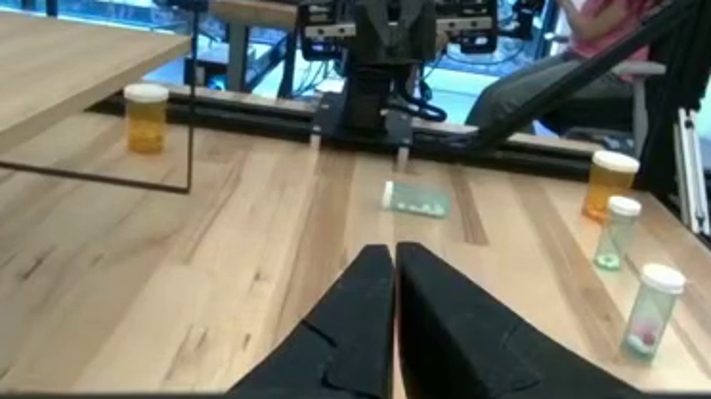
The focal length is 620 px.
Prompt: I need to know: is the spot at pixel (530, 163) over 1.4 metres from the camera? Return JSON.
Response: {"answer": false}

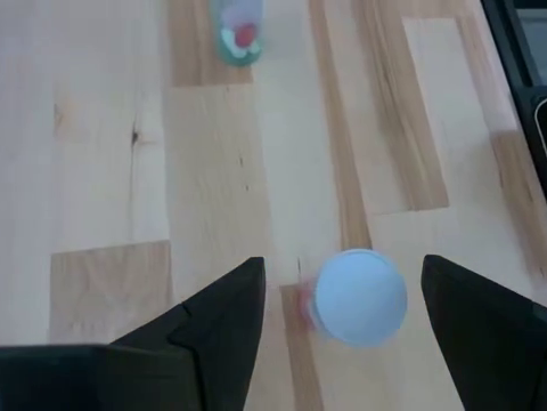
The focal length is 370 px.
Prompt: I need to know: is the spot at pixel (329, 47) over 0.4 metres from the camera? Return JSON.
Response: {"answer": false}

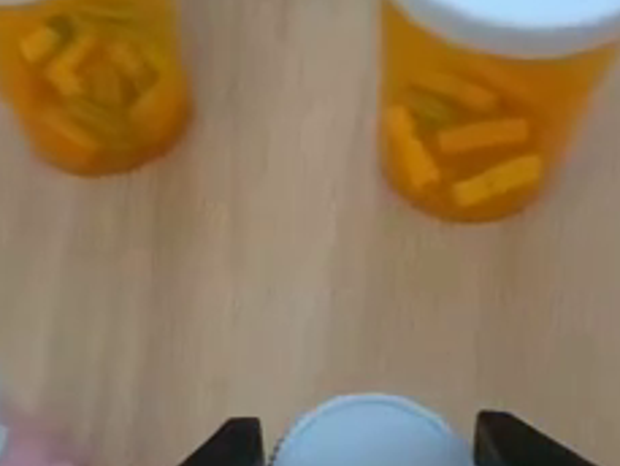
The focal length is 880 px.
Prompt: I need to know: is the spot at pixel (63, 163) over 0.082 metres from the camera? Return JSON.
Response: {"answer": true}

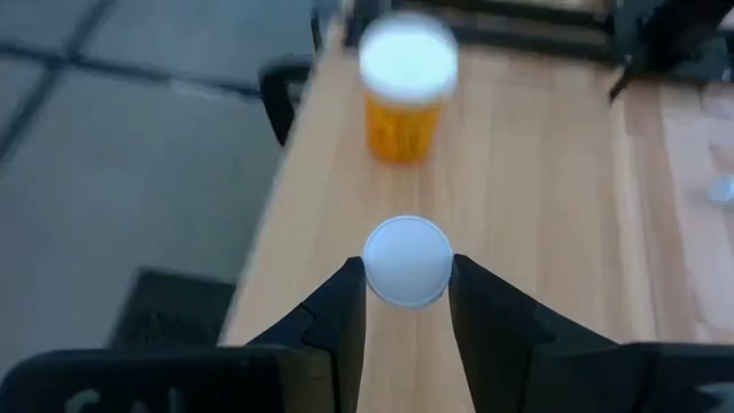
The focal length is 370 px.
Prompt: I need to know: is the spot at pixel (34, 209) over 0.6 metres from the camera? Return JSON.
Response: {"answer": true}

